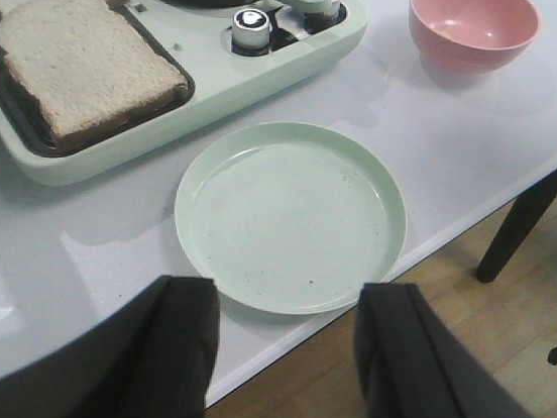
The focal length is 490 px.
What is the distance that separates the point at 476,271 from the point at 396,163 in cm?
93.2

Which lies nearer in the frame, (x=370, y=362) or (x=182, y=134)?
(x=370, y=362)

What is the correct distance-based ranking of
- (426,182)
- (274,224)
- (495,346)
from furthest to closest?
(495,346) > (426,182) > (274,224)

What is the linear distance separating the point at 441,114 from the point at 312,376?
2.579 feet

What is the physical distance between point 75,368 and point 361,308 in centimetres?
5.9

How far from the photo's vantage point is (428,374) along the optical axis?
83mm

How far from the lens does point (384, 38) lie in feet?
1.854

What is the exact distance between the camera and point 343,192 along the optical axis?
1.405 ft

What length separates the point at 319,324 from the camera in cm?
36.2

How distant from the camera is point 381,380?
89mm

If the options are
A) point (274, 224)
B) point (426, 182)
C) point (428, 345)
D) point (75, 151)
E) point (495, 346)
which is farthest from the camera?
point (495, 346)

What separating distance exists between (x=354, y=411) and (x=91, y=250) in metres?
0.864

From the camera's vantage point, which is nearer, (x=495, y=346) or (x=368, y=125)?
(x=368, y=125)

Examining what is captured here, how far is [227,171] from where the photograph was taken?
43.2cm

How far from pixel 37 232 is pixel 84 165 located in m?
0.069

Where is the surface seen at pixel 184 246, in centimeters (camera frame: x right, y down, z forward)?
(-7.0, 2.8, 37.0)

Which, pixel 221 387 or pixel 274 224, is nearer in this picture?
pixel 221 387

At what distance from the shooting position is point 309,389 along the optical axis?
1107 mm

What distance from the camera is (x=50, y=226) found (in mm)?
399

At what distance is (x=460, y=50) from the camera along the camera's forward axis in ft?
1.562

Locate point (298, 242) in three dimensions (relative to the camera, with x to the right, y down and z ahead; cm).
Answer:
(1.6, 2.7, 39.7)

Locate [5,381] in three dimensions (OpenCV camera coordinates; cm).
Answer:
(-3.9, 2.5, 7.3)

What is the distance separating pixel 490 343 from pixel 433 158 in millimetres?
888
